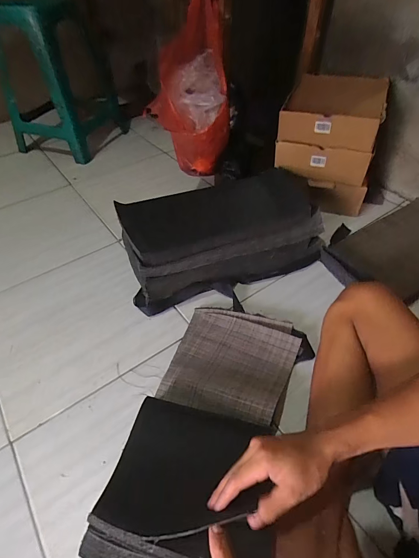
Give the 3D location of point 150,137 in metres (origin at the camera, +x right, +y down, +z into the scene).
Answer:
(-0.258, -0.621, 1.431)

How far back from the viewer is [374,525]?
0.51 m

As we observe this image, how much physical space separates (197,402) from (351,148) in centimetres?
79.8

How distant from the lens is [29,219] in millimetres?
1064

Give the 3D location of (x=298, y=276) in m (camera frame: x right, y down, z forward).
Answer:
(0.236, -0.007, 0.866)

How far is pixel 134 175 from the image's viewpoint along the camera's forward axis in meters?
1.17

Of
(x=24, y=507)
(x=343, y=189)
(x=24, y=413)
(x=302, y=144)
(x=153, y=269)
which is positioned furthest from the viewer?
(x=343, y=189)

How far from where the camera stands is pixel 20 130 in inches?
55.83

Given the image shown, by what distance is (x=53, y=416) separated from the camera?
62.3 centimetres

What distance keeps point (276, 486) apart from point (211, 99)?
0.80 metres

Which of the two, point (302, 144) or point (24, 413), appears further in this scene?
point (302, 144)

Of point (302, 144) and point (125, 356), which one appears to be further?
point (302, 144)

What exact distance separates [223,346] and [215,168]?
590mm

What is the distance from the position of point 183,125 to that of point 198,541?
31.51 inches

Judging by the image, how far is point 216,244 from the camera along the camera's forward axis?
0.79 m

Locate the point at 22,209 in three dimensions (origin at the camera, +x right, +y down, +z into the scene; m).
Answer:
(-0.612, -0.228, 1.072)

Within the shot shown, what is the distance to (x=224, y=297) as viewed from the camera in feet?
2.69

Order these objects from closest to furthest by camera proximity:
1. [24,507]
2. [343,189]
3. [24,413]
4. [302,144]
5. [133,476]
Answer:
[133,476], [24,507], [24,413], [302,144], [343,189]

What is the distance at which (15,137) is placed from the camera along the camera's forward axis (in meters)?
1.47

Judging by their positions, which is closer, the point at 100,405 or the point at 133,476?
the point at 133,476

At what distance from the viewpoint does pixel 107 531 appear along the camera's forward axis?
39.1 centimetres

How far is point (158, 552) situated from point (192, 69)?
35.05 inches

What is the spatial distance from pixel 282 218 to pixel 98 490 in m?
0.69
